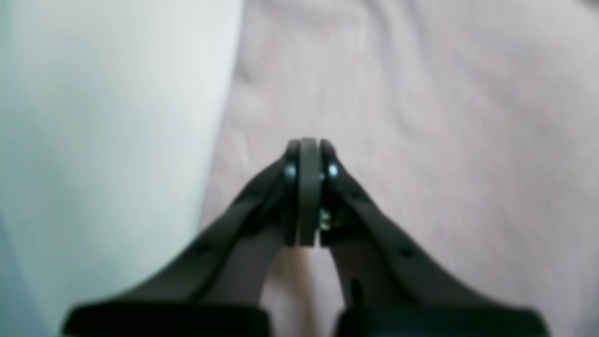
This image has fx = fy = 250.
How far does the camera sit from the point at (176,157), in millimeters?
168 mm
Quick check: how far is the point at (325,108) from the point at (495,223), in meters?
0.141 m
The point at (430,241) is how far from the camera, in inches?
6.8 in
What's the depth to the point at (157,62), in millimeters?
168 mm
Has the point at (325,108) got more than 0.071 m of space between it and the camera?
yes
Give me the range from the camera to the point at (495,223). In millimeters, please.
174 mm
